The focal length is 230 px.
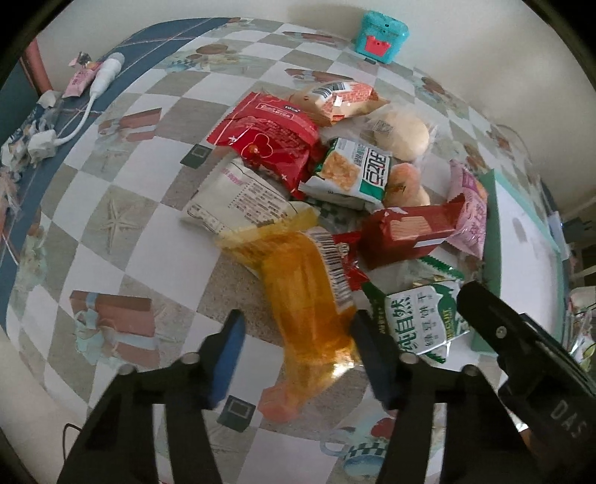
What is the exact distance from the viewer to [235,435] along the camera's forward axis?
11.8 cm

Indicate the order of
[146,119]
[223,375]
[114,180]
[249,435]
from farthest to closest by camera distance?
[146,119] > [114,180] > [249,435] > [223,375]

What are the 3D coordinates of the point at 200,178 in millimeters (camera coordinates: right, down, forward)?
(-78, -62, 165)

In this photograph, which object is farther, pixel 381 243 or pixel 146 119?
pixel 146 119

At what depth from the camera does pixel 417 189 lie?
0.15m

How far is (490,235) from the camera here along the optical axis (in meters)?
0.20

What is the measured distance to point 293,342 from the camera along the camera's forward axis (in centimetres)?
11.0

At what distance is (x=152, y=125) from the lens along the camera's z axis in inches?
6.77

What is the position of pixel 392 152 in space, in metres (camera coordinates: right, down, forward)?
(0.086, -0.093, 0.178)

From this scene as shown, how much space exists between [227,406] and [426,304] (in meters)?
0.14

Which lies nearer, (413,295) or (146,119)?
(413,295)

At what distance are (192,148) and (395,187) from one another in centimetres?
17.5

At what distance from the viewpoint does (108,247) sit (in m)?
0.14

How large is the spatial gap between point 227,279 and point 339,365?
0.09m

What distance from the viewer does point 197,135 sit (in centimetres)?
17.6

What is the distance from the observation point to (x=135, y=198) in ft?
0.50

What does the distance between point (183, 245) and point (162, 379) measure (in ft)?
0.35

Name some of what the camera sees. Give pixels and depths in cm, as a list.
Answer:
- long orange packet (306,298): 11.0 cm
- red packet (268,130): 14.2 cm
